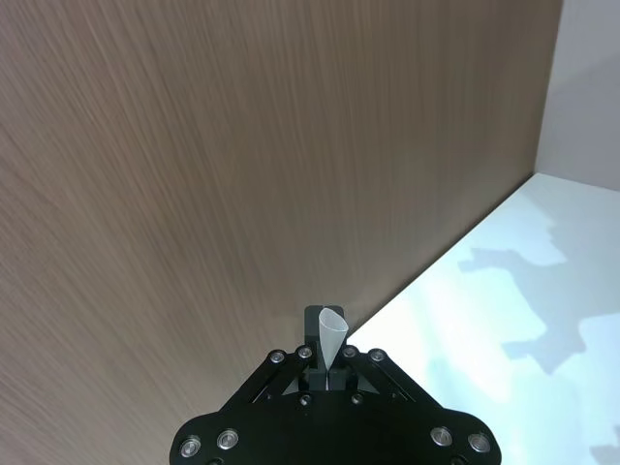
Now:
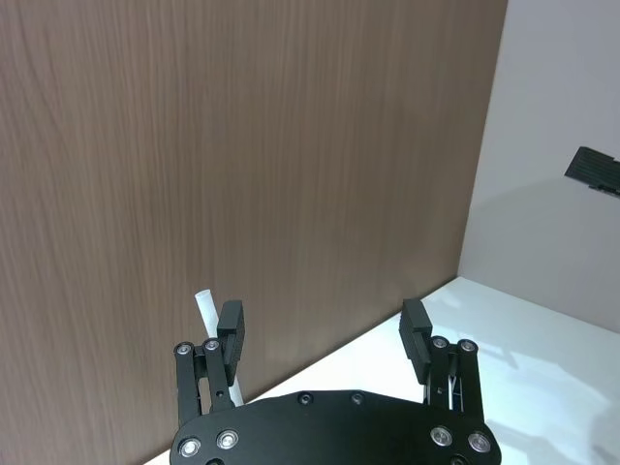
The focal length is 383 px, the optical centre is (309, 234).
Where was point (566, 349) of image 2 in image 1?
out of view
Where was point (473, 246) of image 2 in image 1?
[553, 135]
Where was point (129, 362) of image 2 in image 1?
[200, 367]
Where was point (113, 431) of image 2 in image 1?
hidden
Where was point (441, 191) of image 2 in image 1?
[508, 85]
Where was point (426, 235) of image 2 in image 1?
[493, 142]
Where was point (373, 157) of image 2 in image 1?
[415, 80]
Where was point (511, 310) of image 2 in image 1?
[602, 208]
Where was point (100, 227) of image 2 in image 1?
[129, 272]
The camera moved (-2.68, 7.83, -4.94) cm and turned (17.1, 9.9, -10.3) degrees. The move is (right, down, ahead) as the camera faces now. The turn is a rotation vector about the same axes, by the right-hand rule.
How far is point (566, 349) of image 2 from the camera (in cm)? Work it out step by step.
Same point in image 1: out of view, so can't triangulate
Depth: about 57.0 cm
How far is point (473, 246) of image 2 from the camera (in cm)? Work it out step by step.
Same point in image 1: (553, 135)
Lens distortion: small
Without the rotation = (553, 135) rotated by (-17.1, -9.9, 10.3) degrees = (468, 289)
Disparity in y = 289 - 246 = 43 px
Pixels from centre = 289 - 234 = 55 px
Depth = (focal length * move down - pixels from centre * move ahead) / disparity = (383 * 7.83 - 55 * (-4.94)) / 43 = (2998.89 - (-271.7)) / 43 = 3270.59 / 43 = 76.1 cm
